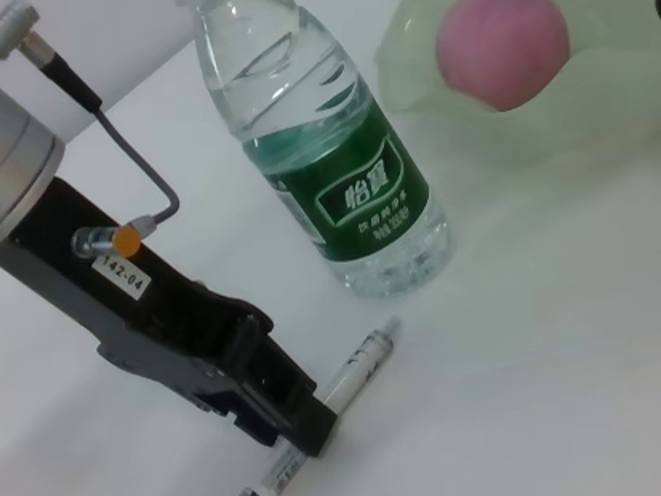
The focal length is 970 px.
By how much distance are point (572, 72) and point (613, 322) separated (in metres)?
0.104

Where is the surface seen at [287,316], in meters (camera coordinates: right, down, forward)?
(-0.021, 0.033, 0.477)

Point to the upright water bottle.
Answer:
[306, 141]

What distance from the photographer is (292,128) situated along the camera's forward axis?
15.38 inches

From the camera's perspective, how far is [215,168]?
65.6 cm

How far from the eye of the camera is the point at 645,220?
15.34 inches

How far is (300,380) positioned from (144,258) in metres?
0.076

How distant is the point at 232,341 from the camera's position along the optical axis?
0.338 metres

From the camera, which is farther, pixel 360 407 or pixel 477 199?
pixel 477 199

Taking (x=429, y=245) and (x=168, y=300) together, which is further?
(x=429, y=245)

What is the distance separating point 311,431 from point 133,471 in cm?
11.7

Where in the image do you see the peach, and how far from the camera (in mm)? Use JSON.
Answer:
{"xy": [501, 42], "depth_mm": 461}

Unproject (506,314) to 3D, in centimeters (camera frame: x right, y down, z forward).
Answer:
(7.1, 2.7, 39.3)

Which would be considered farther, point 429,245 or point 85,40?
point 85,40

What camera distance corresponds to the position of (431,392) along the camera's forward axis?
1.255 feet

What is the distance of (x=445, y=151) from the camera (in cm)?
51.2

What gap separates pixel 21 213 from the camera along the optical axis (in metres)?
0.302

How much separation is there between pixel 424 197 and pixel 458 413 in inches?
4.15

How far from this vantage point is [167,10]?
89.3 centimetres
